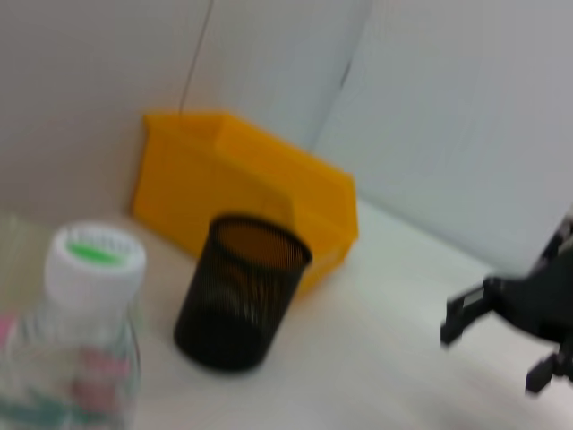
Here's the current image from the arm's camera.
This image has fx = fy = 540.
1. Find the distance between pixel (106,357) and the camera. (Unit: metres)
0.194 metres
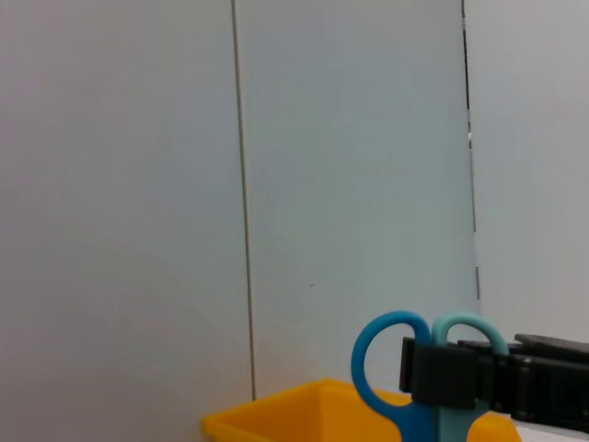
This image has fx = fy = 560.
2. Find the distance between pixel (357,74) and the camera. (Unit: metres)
0.575 metres
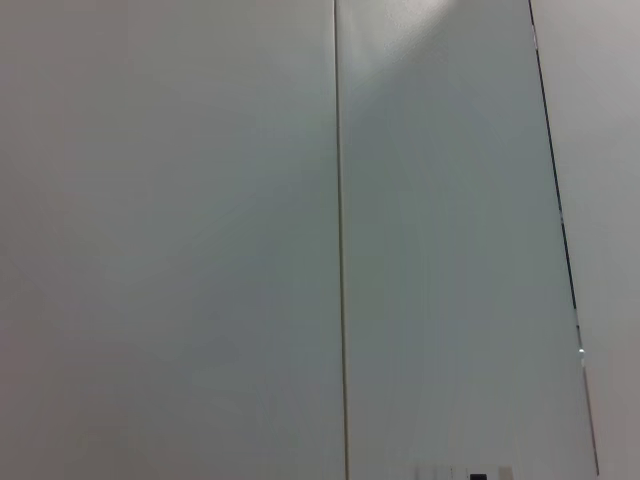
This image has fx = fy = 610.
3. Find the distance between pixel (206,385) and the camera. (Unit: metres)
0.450 metres
